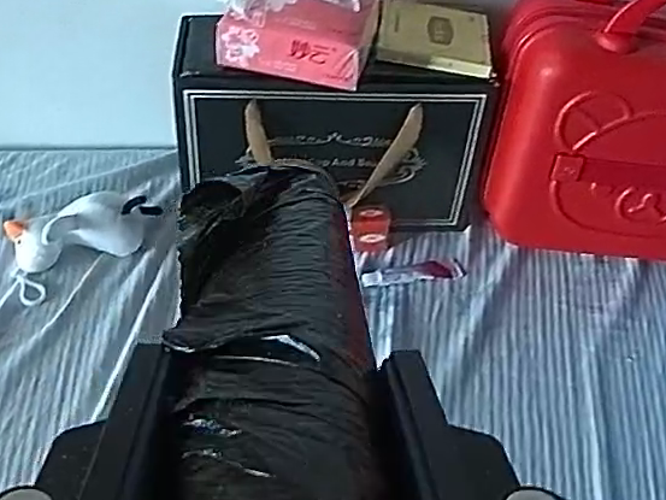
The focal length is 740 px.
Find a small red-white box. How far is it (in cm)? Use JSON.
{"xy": [302, 40], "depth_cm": 57.9}
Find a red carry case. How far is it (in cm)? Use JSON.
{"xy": [609, 84], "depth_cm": 57.0}
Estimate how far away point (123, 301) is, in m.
0.668
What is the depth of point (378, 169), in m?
0.660
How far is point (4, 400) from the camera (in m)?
0.584
